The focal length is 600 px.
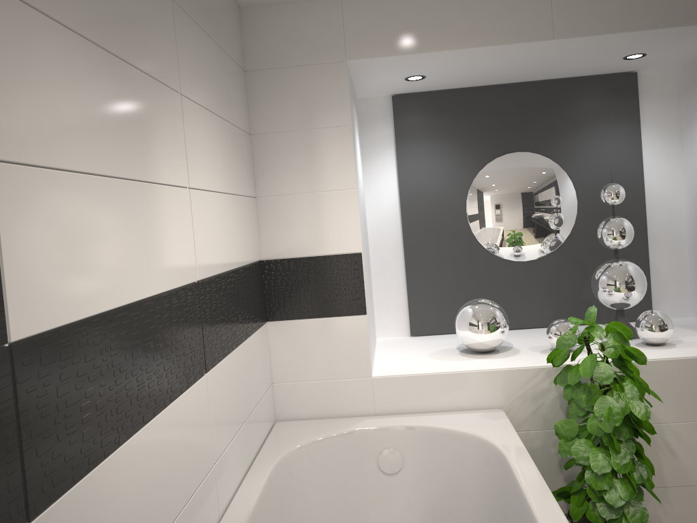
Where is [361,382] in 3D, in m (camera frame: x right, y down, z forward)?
(0.06, 0.63, 2.69)

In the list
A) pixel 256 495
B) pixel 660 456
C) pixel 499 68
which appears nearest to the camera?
pixel 256 495

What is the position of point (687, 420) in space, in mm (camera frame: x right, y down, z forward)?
(1459, 770, 2599)

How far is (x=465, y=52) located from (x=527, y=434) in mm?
1703

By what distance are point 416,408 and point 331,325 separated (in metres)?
0.53

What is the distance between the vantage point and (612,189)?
303cm

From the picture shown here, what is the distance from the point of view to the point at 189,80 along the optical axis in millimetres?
1880

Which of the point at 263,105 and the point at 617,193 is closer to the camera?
the point at 263,105

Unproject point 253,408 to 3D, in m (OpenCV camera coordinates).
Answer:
(-0.37, 0.65, 2.35)

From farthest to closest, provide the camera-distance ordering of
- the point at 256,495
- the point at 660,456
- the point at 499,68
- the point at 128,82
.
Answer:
the point at 499,68
the point at 660,456
the point at 256,495
the point at 128,82

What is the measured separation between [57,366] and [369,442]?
1.73m

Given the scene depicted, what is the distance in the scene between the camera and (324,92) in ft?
8.70

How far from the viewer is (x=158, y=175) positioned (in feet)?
5.14

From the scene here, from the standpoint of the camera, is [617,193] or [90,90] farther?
[617,193]

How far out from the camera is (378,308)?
11.6ft

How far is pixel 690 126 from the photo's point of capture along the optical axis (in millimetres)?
3250

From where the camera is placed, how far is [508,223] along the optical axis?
3.38 meters

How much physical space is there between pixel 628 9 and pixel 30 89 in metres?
2.41

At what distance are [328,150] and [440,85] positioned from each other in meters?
0.99

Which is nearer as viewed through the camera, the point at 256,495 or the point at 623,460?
the point at 256,495

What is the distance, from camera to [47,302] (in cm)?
102

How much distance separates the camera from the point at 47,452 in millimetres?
990

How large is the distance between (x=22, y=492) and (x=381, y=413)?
1925mm
